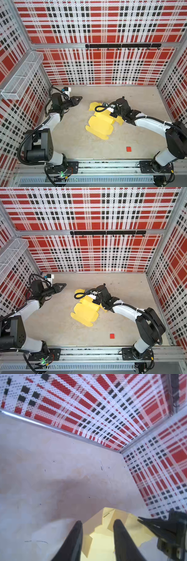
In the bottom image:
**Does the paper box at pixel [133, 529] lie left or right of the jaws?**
My answer: right.

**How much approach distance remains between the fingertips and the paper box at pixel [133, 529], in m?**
0.098 meters in the pointing direction.

